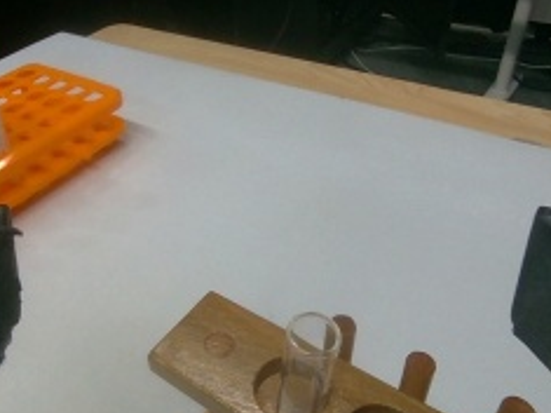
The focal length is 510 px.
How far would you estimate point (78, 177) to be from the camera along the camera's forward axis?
38.8cm

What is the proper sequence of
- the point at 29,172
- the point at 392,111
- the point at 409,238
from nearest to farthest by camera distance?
the point at 409,238, the point at 29,172, the point at 392,111

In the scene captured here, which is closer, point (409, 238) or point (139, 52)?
point (409, 238)

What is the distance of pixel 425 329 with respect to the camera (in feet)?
0.92

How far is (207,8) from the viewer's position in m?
1.67

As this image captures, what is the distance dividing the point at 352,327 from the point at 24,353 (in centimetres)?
18.2

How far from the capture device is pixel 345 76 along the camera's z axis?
0.55 m

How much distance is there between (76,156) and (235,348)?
26.6 cm

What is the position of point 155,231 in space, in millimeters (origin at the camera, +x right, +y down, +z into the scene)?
(-82, 17, 339)

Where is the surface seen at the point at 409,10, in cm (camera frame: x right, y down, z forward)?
(47.6, -71.0, 189.9)

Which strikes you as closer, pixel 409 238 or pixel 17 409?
pixel 17 409

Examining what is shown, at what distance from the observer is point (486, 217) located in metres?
0.35

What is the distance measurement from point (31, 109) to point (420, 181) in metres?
0.30

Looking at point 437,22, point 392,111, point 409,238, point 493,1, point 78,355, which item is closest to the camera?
point 78,355

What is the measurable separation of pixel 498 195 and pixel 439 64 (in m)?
1.71

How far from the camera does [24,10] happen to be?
1287 millimetres

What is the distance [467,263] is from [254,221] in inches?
5.21

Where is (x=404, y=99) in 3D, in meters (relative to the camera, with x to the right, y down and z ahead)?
(0.123, -0.104, 0.510)

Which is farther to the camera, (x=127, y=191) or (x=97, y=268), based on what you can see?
(x=127, y=191)

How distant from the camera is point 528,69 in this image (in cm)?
185.3

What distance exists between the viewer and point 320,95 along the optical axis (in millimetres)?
480

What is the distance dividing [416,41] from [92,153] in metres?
1.94

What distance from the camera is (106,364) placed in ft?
0.85
